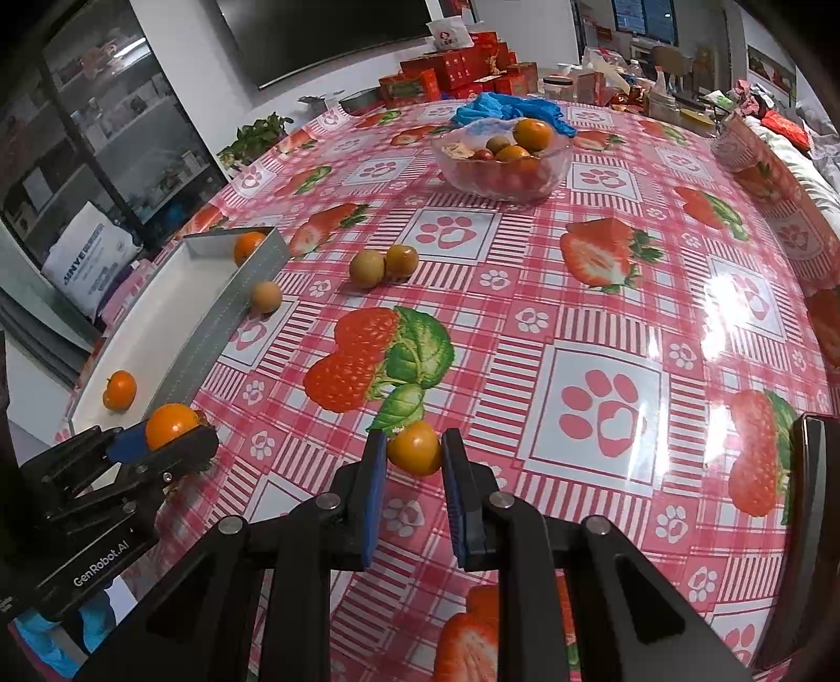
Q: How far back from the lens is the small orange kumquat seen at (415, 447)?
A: Approx. 10.9 centimeters.
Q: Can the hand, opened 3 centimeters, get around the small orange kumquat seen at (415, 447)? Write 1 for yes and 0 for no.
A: 1
